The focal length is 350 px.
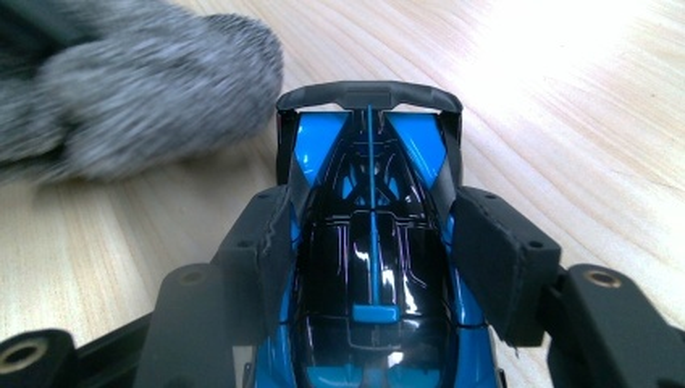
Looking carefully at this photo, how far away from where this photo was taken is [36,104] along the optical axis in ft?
0.38

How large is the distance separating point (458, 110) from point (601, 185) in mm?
81

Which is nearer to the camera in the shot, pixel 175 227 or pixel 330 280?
pixel 330 280

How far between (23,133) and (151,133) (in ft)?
0.14

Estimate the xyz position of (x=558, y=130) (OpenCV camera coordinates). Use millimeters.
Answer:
(102, -30, 164)

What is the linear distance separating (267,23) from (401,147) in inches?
6.31

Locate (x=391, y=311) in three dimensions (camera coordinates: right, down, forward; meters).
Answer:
(0.011, 0.026, 0.078)

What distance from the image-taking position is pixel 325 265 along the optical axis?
8.7 cm

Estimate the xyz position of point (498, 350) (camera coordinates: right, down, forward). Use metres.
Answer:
(0.046, 0.046, 0.102)

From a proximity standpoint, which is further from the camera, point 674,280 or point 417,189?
point 674,280

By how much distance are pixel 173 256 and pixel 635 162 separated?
19.7 cm

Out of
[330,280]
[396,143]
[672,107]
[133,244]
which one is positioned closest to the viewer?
[330,280]

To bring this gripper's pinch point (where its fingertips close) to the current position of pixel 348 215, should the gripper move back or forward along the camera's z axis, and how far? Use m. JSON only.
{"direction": "back", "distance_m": 0.020}

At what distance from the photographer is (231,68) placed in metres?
0.12

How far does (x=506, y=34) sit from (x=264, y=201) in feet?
0.64

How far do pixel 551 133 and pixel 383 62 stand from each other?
93mm

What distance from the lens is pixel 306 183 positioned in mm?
104

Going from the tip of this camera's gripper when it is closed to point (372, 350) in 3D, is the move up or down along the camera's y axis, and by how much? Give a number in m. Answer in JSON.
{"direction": "down", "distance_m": 0.028}

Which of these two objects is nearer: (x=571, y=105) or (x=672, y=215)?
(x=672, y=215)

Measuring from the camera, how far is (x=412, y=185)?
0.10 m

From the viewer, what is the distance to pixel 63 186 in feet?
0.51

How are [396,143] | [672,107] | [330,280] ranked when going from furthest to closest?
1. [672,107]
2. [396,143]
3. [330,280]

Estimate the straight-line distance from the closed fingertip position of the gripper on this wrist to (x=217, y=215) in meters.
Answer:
0.07

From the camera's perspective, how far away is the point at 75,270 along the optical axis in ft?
0.43

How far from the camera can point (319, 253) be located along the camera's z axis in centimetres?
8.8

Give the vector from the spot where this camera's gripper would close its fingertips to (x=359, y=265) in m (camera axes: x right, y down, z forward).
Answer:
(-0.005, 0.011, -0.028)

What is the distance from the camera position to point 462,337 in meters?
0.08
